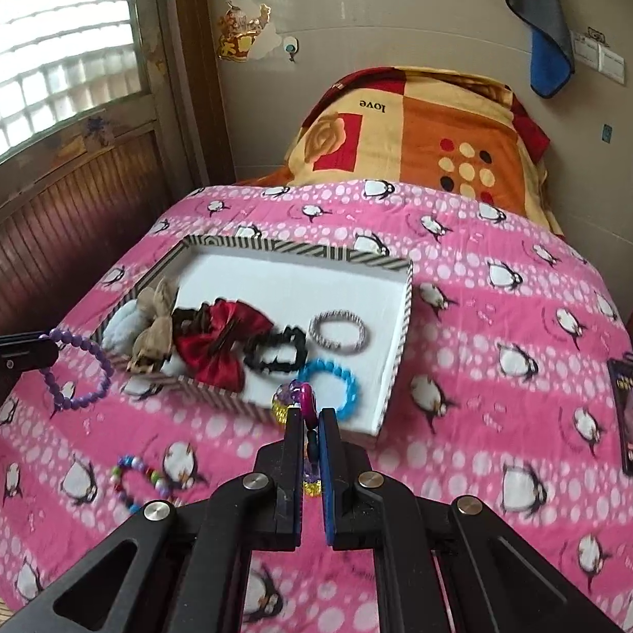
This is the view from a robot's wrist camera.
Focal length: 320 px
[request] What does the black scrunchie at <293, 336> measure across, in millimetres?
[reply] ~62mm
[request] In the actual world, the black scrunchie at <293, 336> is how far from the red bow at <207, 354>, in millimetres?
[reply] ~88mm
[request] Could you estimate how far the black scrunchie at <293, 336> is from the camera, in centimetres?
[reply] ~32.1cm
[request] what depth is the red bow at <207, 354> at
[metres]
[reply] ~0.294m
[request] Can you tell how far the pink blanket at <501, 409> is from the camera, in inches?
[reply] ~9.9in
